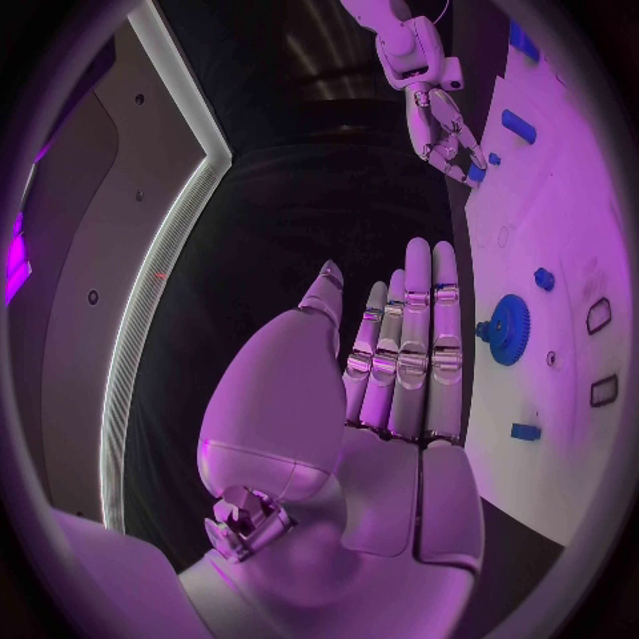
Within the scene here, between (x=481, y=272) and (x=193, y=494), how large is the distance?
1.119m

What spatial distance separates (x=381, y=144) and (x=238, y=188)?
0.868m

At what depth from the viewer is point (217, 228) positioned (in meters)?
0.917

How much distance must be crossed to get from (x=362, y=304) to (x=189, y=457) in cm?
90.8

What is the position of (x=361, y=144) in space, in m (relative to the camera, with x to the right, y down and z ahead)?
(0.206, -0.753, 0.777)

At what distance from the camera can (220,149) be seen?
3.385 ft

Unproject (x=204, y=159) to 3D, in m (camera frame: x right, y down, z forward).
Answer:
(-0.888, -0.976, 0.976)

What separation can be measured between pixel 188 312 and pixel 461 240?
1132mm

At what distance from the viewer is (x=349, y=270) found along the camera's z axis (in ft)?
2.134

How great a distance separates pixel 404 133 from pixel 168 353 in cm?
164.0

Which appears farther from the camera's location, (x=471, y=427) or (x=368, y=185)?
(x=368, y=185)

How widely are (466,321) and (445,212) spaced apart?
58.8 centimetres

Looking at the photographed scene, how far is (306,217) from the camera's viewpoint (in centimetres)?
75.6

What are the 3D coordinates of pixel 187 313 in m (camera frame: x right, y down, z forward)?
(-0.729, -0.034, 0.814)

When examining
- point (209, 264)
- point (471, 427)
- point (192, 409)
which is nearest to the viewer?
point (471, 427)

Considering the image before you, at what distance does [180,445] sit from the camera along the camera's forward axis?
0.623 meters

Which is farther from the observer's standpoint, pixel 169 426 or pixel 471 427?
pixel 169 426

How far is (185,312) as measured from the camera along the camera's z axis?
0.820 meters

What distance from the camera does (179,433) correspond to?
0.647 meters

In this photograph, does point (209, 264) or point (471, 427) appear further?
point (209, 264)

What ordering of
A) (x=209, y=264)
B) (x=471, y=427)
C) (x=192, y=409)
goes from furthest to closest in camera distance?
1. (x=209, y=264)
2. (x=192, y=409)
3. (x=471, y=427)

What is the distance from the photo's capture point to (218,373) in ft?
2.224

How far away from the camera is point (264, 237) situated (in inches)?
31.20
